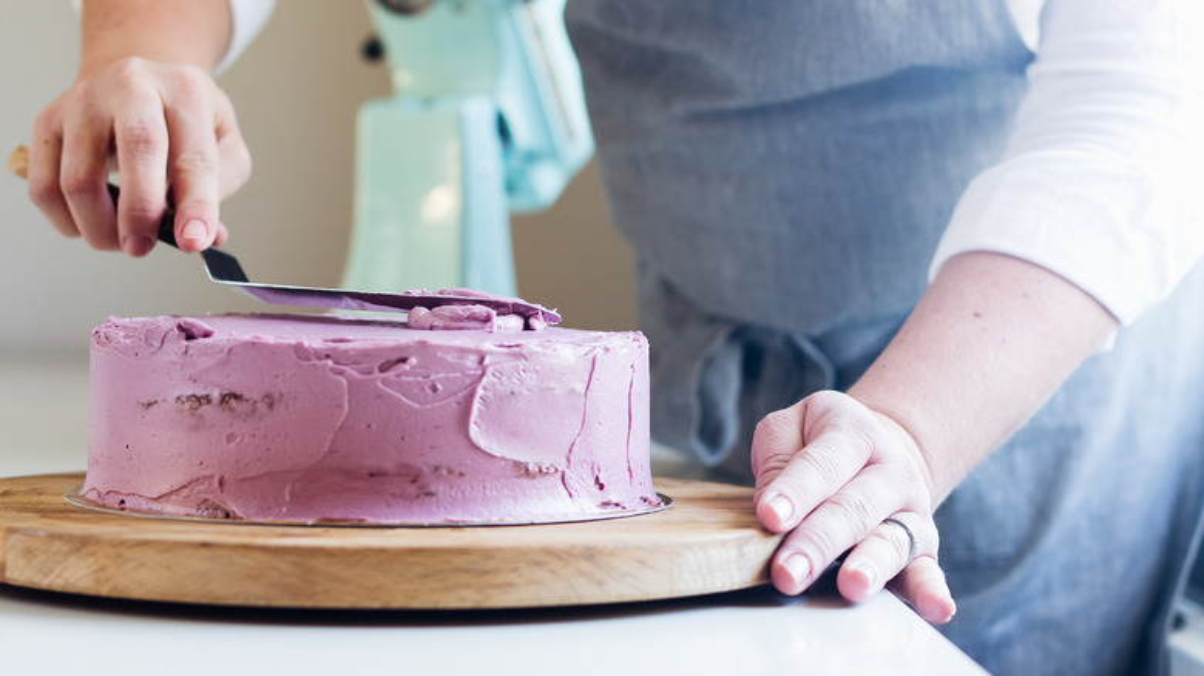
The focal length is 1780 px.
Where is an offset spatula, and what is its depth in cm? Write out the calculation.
Location: (328, 298)
Opposite edges: (8, 164), (559, 321)
Size in the image = √((559 - 8)² + (321 - 164)²) = 573 px
Real size ≈ 22.4 cm
Depth = focal length · real size / size in the image = 1780 · 22.4 / 573 = 69.6 cm
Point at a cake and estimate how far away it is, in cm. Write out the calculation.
Location: (368, 419)
Opposite edges: (90, 414), (645, 423)
Size in the image = √((645 - 90)² + (423 - 414)²) = 555 px
Real size ≈ 19.7 cm
Depth = focal length · real size / size in the image = 1780 · 19.7 / 555 = 63.2 cm
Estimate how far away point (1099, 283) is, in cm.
72.9
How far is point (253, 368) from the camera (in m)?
0.625
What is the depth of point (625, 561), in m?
0.579
